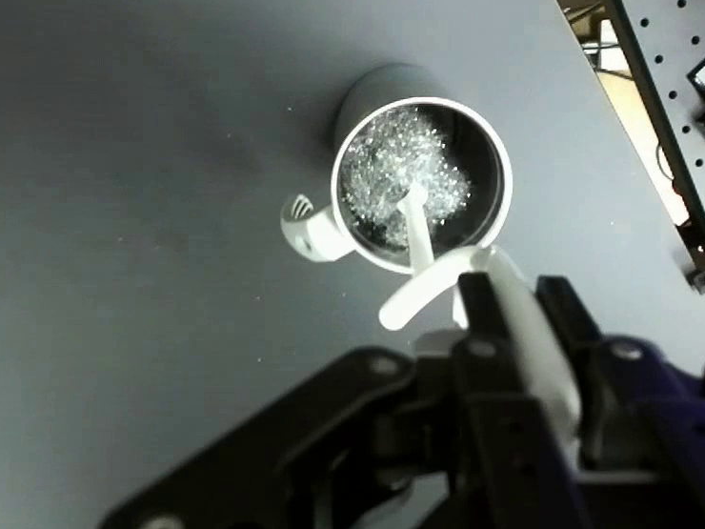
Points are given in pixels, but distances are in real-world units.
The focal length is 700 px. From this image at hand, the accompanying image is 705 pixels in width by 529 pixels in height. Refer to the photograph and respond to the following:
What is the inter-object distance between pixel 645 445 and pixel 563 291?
0.060 meters

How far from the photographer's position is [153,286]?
1.933 feet

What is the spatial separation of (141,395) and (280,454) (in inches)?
21.97

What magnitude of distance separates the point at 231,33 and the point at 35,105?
16.1 cm

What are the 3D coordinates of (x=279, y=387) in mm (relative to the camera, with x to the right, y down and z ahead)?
(-63, 107, 617)

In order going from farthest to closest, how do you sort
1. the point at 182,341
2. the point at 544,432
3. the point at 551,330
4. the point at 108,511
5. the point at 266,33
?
the point at 108,511 > the point at 182,341 > the point at 266,33 > the point at 551,330 > the point at 544,432

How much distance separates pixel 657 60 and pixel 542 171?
0.395ft

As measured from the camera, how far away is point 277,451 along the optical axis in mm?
99

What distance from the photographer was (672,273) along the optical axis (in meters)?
0.574

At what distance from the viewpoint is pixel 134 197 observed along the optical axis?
1.851ft

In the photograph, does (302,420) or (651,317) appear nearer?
(302,420)

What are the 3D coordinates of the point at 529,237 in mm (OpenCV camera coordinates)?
(145, -22, 567)

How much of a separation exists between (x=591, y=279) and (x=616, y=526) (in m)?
0.518

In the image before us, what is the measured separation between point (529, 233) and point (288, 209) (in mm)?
197

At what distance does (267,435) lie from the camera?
103 mm

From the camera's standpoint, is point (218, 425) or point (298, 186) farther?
point (218, 425)

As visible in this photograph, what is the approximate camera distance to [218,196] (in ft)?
1.846

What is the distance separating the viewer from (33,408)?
628mm

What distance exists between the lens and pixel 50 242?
578 millimetres

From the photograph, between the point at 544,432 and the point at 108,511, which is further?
the point at 108,511

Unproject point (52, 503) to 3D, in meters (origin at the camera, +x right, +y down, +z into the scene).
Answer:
(-0.272, 0.218, 0.661)

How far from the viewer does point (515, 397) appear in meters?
0.104

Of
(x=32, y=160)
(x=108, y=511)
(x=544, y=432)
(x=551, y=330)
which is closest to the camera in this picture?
(x=544, y=432)
